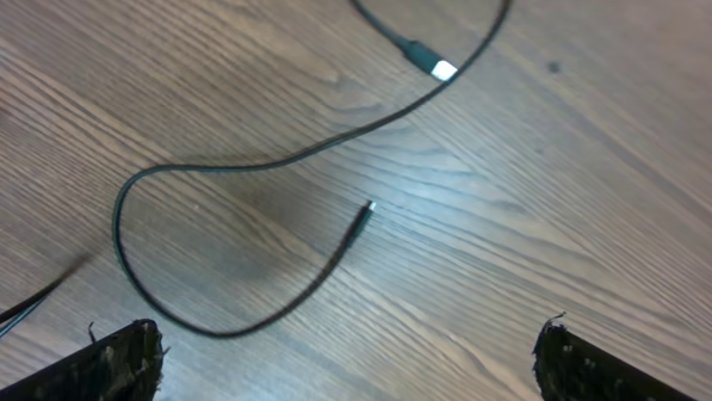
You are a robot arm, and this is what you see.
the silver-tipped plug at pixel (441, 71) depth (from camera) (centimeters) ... 30.1
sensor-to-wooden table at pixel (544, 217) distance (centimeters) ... 32.2
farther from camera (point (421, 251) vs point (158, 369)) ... point (421, 251)
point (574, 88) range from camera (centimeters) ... 31.7
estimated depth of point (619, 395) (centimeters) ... 6.7
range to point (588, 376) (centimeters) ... 7.5
